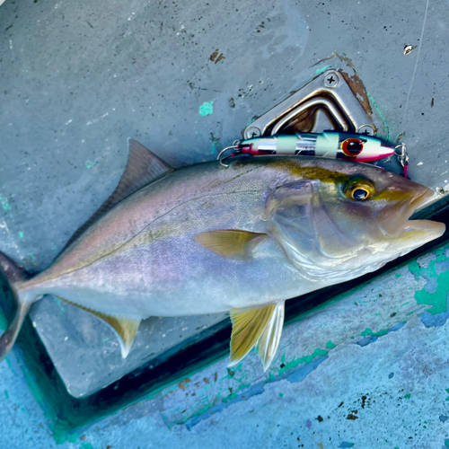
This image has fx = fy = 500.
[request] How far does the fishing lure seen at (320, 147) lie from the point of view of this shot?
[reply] That's 39.1 cm.
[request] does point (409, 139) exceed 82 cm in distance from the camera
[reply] No
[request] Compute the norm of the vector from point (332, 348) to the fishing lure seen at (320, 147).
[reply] Straight line: 17.4 cm.
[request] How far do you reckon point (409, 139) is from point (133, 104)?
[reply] The distance is about 23.6 cm.
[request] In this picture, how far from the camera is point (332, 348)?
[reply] 42.9 cm.
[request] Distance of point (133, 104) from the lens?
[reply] Around 41.9 cm.
